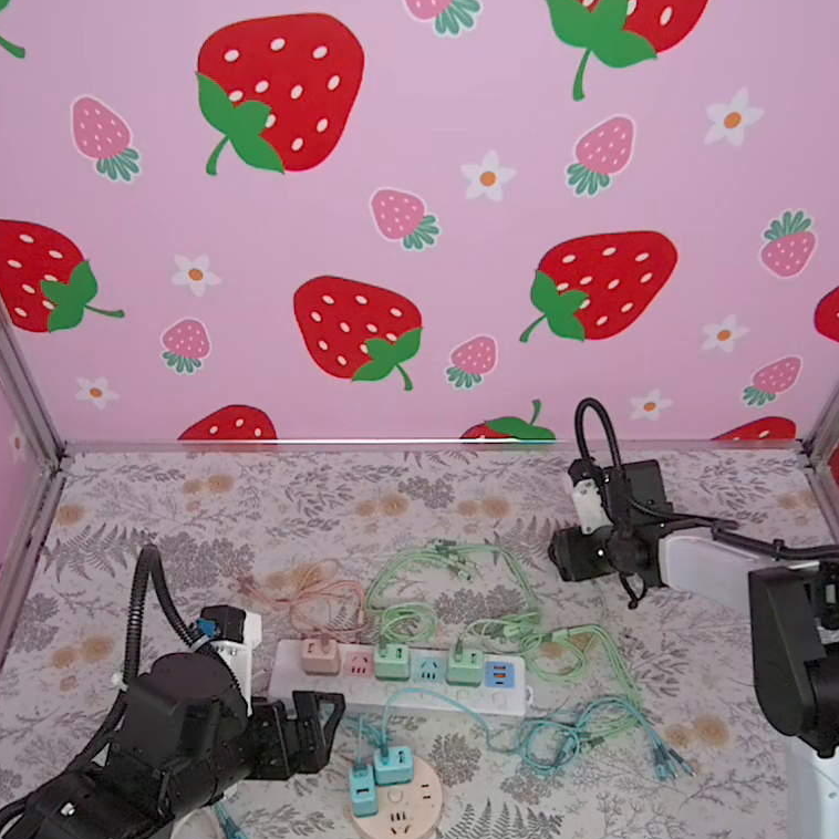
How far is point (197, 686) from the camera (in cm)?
56.7
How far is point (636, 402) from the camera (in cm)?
122.5
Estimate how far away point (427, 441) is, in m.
1.303
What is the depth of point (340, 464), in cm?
122.6
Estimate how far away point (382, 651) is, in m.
0.921
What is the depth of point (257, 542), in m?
1.129
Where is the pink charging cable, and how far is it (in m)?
(327, 607), 1.061 m
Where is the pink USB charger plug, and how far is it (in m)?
(319, 654), 0.923 m
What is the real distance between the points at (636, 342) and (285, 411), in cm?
52.4
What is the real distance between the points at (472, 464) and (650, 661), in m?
0.398
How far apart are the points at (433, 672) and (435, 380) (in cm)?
45.4
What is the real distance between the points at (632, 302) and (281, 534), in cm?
57.6
